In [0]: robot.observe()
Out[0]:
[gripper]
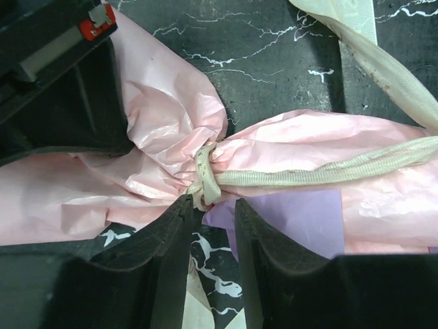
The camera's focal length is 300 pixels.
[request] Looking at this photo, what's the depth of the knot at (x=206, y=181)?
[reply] It's about 14.8 cm away.
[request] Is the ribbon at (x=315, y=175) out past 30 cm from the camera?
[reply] No.
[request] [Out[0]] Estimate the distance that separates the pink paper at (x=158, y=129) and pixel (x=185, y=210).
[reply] roughly 6.4 cm
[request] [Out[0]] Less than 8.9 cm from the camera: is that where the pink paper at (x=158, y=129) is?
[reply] No.
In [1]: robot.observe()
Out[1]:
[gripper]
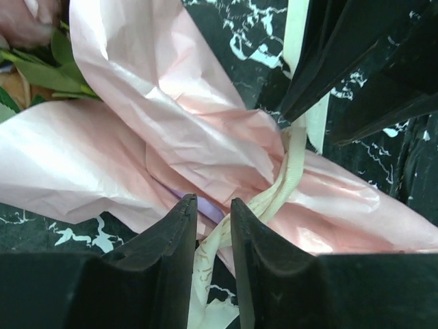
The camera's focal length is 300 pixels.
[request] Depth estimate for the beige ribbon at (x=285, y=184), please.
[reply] Somewhere near 16.7 cm.
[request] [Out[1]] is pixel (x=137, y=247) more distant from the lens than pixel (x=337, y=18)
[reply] No.
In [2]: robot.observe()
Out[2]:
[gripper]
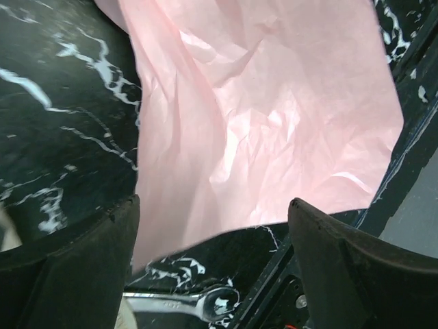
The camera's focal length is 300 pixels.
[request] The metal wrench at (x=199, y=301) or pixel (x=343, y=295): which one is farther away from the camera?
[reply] The metal wrench at (x=199, y=301), by depth.
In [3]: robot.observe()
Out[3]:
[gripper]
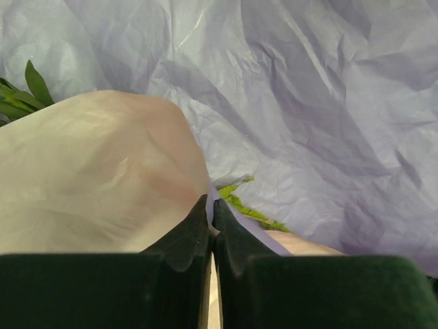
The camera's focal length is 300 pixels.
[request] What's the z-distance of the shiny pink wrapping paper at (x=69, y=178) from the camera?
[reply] I'd say 18.8 cm.
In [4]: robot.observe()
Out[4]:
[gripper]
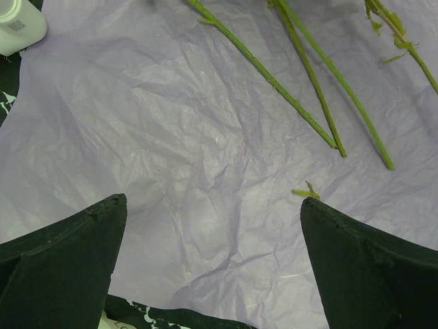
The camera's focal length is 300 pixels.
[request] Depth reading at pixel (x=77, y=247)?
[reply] Maybe 9.7 cm.
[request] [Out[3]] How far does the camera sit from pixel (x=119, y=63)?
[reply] About 20.2 cm from the camera.
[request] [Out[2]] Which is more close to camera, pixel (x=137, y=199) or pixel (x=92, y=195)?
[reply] Pixel (x=137, y=199) is closest.
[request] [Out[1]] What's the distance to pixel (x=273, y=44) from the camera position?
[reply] Approximately 26.1 cm.
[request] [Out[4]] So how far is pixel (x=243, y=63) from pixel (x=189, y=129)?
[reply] Best guess: 8.5 cm.
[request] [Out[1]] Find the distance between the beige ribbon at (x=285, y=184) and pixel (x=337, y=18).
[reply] About 8.7 cm apart.
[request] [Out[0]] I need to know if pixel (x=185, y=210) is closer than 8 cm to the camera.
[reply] No.
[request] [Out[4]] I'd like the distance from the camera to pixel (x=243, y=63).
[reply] It's roughly 29.8 cm from the lens.
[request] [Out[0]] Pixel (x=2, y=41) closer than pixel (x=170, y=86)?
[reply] Yes.
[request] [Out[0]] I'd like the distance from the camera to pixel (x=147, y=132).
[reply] I'd say 16.9 cm.
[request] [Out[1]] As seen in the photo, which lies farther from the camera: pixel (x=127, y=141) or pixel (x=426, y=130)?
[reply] Pixel (x=426, y=130) is the farther one.
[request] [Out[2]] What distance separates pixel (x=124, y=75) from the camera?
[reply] Estimated at 22.4 cm.
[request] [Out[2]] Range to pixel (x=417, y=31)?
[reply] 33.5 cm from the camera.
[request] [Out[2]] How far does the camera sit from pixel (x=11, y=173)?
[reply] Roughly 21.0 cm from the viewpoint.
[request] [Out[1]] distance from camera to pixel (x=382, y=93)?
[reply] Looks like 12.8 cm.
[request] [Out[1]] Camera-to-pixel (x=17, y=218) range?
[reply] Maybe 18.8 cm.
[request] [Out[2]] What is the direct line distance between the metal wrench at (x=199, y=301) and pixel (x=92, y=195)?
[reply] approx 16.0 cm
